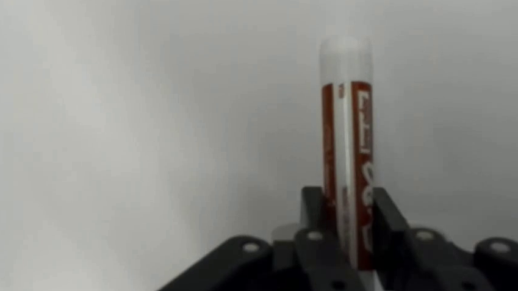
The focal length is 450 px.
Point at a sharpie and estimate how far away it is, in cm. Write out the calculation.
Location: (346, 118)
Endpoints: (322, 153), (373, 153)
Size in the image = 373 − 322 = 51 px
True size ≈ 1.7 cm
Distance = focal length × true size ÷ size in the image = 450 × 1.7 ÷ 51 = 15.0 cm
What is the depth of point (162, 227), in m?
0.221
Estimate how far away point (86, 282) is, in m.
0.247
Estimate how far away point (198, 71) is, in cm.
18.6
